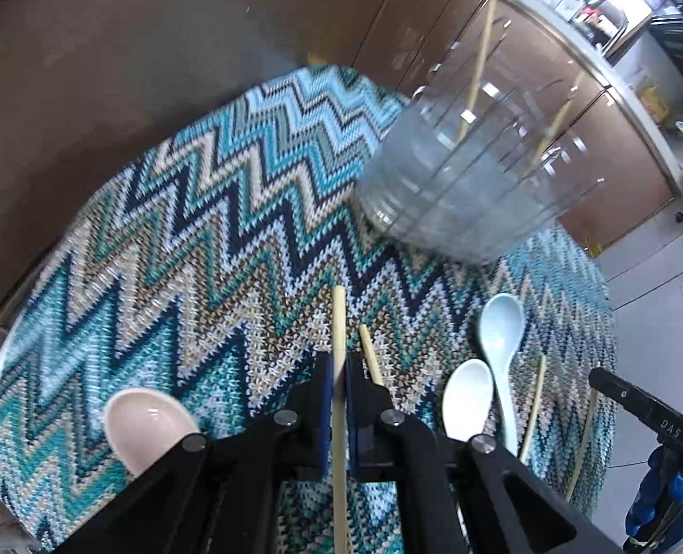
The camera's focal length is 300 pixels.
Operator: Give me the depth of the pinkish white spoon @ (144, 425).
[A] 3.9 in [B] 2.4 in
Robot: [A]
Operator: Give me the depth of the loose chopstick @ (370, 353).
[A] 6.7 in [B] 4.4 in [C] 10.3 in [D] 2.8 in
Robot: [A]
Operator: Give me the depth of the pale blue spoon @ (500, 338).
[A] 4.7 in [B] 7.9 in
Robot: [B]
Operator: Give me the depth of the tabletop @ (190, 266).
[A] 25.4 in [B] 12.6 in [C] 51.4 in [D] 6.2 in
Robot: [D]
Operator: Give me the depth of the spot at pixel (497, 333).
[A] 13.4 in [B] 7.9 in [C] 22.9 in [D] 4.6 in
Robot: [B]
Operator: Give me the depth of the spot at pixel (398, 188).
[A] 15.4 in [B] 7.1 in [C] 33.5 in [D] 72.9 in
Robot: [B]
